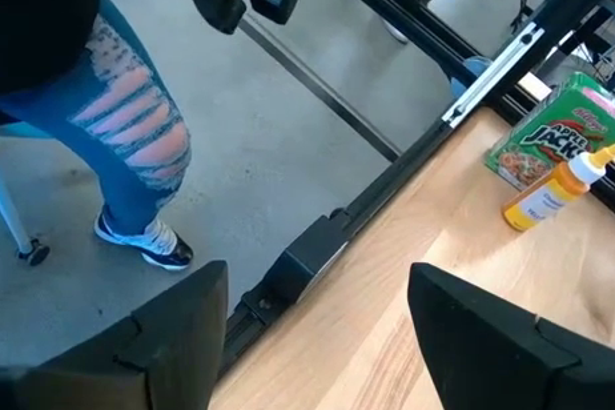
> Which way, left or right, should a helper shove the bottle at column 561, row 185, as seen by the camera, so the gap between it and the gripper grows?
Right.
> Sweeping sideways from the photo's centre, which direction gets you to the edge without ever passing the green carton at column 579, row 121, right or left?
Left.
